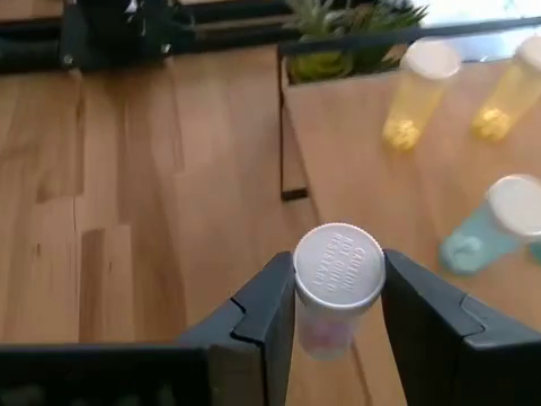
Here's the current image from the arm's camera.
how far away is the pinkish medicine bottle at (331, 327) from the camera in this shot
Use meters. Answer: 0.104 meters
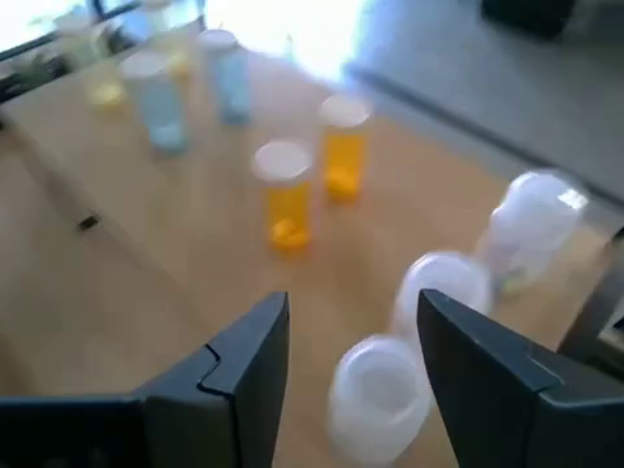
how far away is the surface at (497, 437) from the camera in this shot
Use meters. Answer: 0.069 meters
